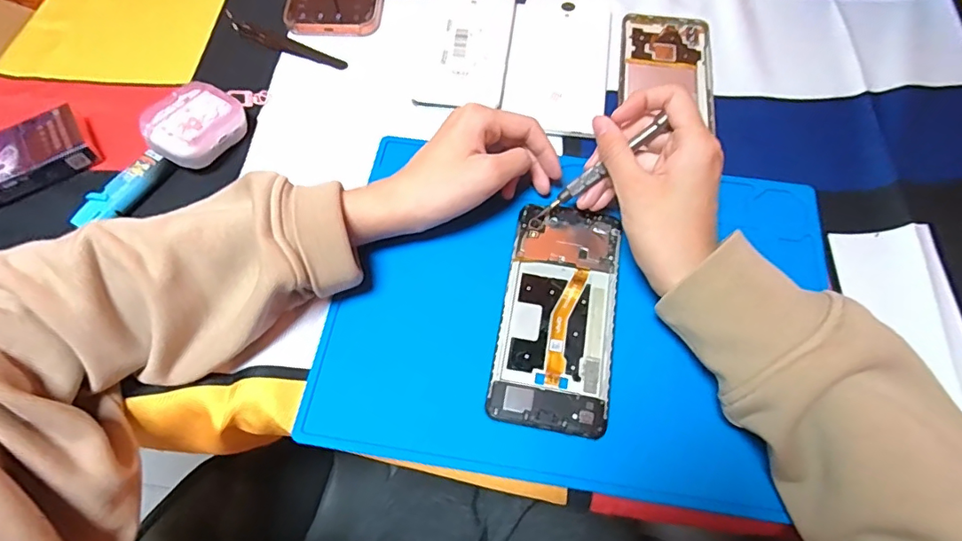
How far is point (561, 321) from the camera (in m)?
0.325
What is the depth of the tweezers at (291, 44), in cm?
44.3
